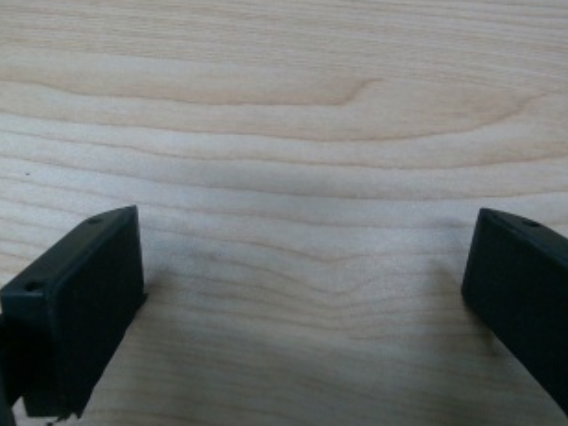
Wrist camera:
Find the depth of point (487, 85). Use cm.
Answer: The camera is 13.7 centimetres from point (487, 85).
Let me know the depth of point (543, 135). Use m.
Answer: About 0.128 metres from the camera.
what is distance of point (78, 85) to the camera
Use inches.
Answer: Around 5.1 inches.
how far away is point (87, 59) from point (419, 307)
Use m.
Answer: Close to 0.133 metres.
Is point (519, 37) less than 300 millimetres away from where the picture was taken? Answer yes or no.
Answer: yes
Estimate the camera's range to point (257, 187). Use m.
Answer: Looks like 0.115 metres.
